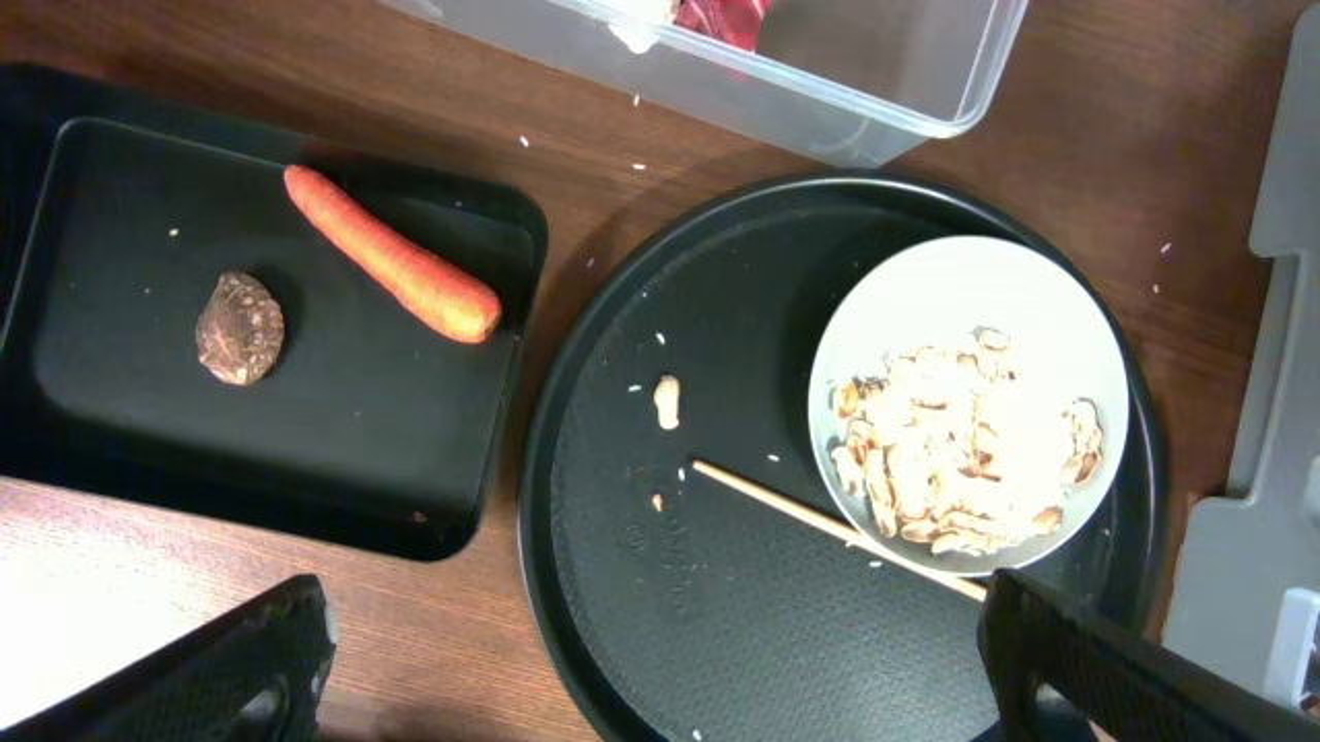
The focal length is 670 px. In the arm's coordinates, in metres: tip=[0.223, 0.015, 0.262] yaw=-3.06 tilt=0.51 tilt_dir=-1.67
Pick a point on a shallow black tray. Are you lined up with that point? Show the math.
Shallow black tray: at (81, 431)
Spot straight below the gripper: (610, 453)
Gap right in the image ~ -0.273 m
Gap up in the image ~ 0.010 m
Image right, in the arm's axes = (cos(yaw), sin(yaw)) = (cos(-3.06), sin(-3.06)) = (-0.997, -0.082)
Image up, in the arm's axes = (-sin(yaw), cos(yaw)) = (0.082, -0.997)
Move = gap right * image right + gap up * image up = -0.273 * (-0.997, -0.082) + 0.010 * (0.082, -0.997) = (0.273, 0.012) m
Target = tip + move = (0.223, 0.015) + (0.273, 0.012) = (0.496, 0.027) m
Length of the move = sqrt(0.273**2 + 0.012**2) = 0.273 m
Lined up (within 0.02 m)? 0.273 >= 0.02, so no
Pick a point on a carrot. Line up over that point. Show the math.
Carrot: at (392, 252)
Spot straight below the gripper: (610, 453)
Gap right in the image ~ -0.111 m
Gap up in the image ~ 0.102 m
Image right, in the arm's axes = (cos(yaw), sin(yaw)) = (cos(-3.06), sin(-3.06)) = (-0.997, -0.082)
Image up, in the arm's axes = (-sin(yaw), cos(yaw)) = (0.082, -0.997)
Move = gap right * image right + gap up * image up = -0.111 * (-0.997, -0.082) + 0.102 * (0.082, -0.997) = (0.119, -0.093) m
Target = tip + move = (0.223, 0.015) + (0.119, -0.093) = (0.342, -0.078) m
Length of the move = sqrt(0.119**2 + (-0.093)**2) = 0.151 m
Lined up before moving (within 0.02 m)? 0.151 >= 0.02, so no
